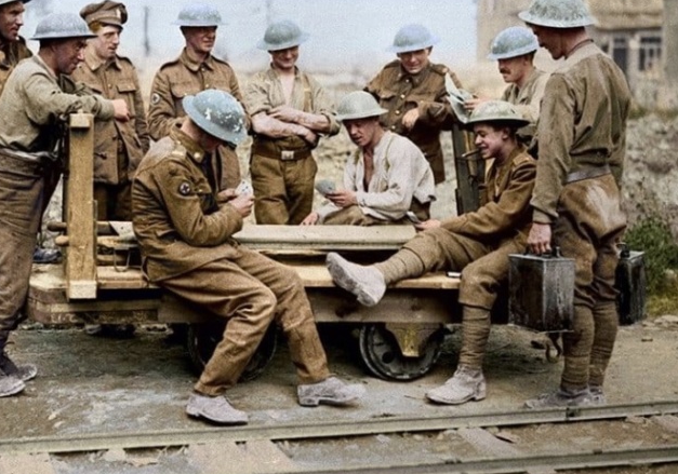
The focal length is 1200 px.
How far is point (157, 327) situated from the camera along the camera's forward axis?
9413 mm

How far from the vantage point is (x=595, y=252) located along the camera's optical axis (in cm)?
730

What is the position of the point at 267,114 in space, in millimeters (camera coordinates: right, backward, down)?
(-521, -8745, -892)

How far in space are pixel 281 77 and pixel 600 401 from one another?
11.0 ft

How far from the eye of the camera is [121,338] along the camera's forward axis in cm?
898

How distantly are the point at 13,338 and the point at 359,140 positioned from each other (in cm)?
298

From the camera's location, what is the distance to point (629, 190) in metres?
16.0

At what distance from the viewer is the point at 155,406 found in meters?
7.20

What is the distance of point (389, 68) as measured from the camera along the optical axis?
9.36m

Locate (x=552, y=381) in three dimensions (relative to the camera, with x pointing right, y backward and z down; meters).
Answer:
(1.43, -8.17, 0.97)

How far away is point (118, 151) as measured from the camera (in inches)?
338

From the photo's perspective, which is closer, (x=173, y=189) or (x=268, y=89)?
(x=173, y=189)

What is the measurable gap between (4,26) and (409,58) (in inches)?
119

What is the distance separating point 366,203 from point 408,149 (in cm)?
48

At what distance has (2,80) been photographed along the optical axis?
7.66 metres

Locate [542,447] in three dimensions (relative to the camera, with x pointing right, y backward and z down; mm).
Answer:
(1114, -6673, 1157)

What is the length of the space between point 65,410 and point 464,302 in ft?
8.25

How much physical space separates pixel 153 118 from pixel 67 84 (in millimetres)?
1043

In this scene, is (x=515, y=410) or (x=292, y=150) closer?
(x=515, y=410)

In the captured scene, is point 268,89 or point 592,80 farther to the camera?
point 268,89

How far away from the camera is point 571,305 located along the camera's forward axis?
7.05 meters
